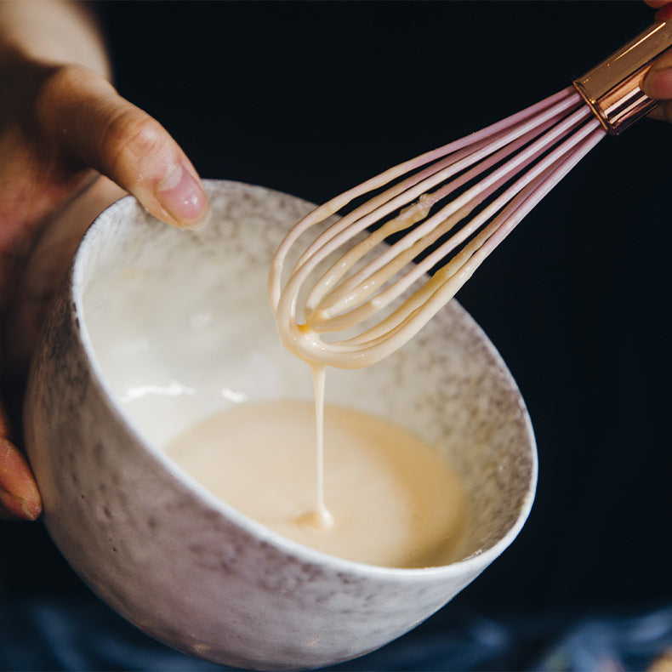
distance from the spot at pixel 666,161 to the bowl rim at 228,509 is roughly 25.3 centimetres
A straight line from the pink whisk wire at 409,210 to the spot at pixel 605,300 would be 15.7 centimetres long.
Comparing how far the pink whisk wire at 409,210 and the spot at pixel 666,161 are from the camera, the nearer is the pink whisk wire at 409,210.
